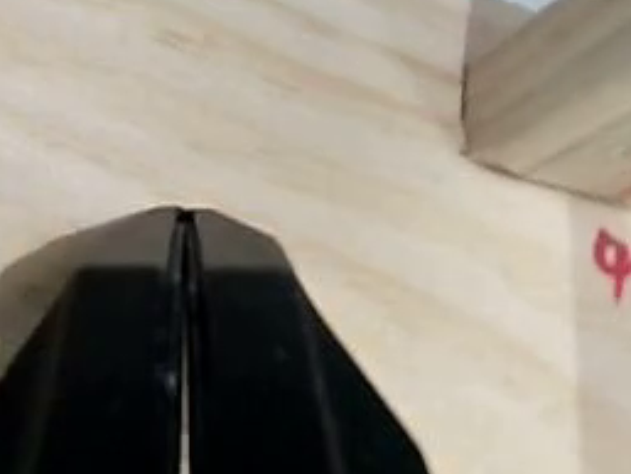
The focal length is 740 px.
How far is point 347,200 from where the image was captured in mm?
119

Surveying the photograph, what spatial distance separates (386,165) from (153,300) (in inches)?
2.30

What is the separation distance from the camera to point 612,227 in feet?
0.459

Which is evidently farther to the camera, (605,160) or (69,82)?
(605,160)

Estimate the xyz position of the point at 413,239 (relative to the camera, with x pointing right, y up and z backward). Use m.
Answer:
(0.015, 0.000, -0.122)

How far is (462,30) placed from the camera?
0.139 metres

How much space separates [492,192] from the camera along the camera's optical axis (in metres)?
0.131

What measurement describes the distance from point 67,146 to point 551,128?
0.247 ft

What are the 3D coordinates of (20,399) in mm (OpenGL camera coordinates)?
(-27, -15, -66)

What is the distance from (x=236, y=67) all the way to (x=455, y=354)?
56 mm

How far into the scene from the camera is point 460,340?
12.1cm

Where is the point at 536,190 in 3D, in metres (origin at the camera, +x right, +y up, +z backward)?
(0.037, 0.008, -0.135)

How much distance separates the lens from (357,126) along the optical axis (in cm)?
12.4

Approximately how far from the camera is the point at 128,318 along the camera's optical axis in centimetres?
7.3

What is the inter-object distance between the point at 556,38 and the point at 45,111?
0.080 metres

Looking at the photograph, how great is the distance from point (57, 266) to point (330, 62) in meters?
0.057

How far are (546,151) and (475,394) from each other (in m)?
0.041

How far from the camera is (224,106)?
11.4 centimetres

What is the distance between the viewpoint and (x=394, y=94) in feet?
0.421
